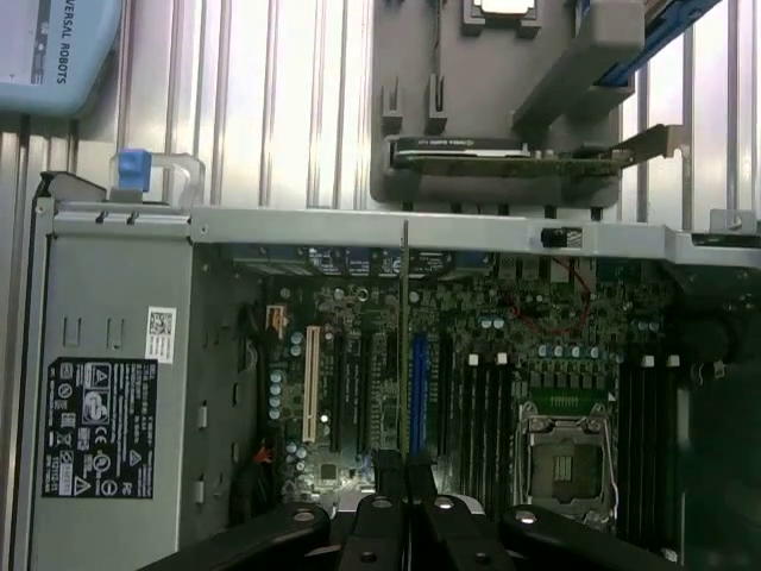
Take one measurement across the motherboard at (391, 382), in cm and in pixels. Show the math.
Physical span ≈ 27.3 cm
Endpoints: (268, 376), (619, 395)
Apparent span = sqrt((619 - 268)^2 + (395 - 376)^2) = 352 px
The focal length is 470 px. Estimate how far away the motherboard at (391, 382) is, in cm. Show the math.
Depth = focal length * physical span / apparent span = 470 * 27.3 / 352 = 36.5 cm
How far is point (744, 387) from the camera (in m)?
0.303
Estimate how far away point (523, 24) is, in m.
0.378
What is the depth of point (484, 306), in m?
0.367
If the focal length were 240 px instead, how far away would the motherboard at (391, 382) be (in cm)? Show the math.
Depth = focal length * physical span / apparent span = 240 * 27.3 / 352 = 18.6 cm
